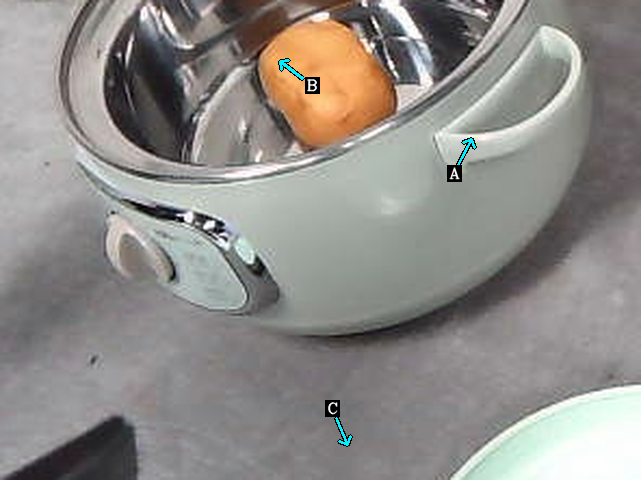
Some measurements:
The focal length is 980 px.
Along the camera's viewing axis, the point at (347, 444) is 45.9 cm out.
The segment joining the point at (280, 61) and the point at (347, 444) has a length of 19.1 cm.
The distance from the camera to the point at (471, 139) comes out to 37.9 cm.
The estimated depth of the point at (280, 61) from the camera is 49.6 cm.
